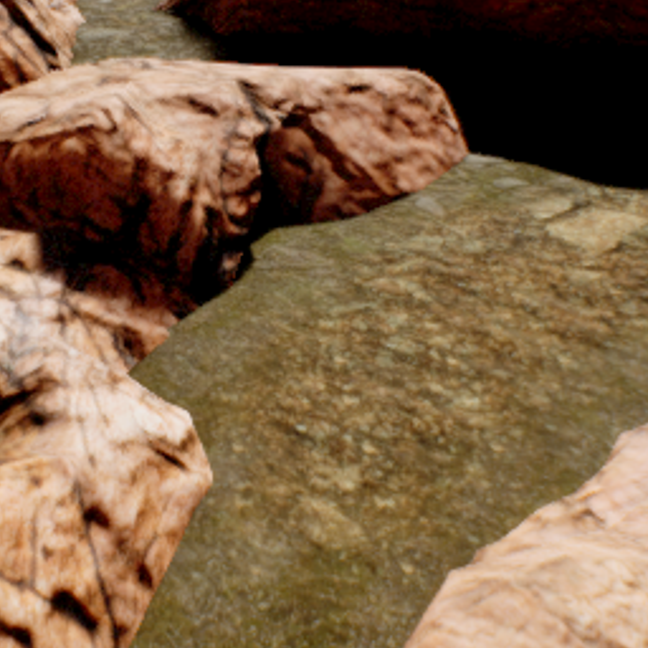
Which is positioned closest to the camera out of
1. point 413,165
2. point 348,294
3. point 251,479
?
point 251,479

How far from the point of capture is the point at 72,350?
13481mm

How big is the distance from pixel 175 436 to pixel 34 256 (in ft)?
14.8

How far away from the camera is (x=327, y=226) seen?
66.0ft

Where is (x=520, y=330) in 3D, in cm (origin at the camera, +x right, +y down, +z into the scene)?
(383, -2, 1739)

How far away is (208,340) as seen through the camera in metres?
15.7

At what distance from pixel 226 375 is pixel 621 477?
21.2ft

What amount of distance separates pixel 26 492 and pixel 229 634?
3228 mm

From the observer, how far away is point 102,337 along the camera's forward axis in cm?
1437

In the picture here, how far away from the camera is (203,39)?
30944 mm

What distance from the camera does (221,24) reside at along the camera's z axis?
3147cm

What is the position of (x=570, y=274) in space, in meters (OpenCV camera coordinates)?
(5.38, -1.26, 19.22)

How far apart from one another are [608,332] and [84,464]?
10.9 metres

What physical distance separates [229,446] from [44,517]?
143 inches

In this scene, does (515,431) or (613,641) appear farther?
(515,431)

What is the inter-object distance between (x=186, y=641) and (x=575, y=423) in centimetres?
774

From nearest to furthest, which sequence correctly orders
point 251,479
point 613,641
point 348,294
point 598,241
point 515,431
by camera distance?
point 613,641 → point 251,479 → point 515,431 → point 348,294 → point 598,241

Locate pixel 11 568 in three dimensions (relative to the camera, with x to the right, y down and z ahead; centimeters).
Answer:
(-381, 290, 999)

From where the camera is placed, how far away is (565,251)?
19973 millimetres

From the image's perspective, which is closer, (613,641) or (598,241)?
(613,641)

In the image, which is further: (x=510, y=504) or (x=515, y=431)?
(x=515, y=431)

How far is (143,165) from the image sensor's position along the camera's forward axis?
1608 cm

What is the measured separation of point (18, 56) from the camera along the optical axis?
24.5 metres
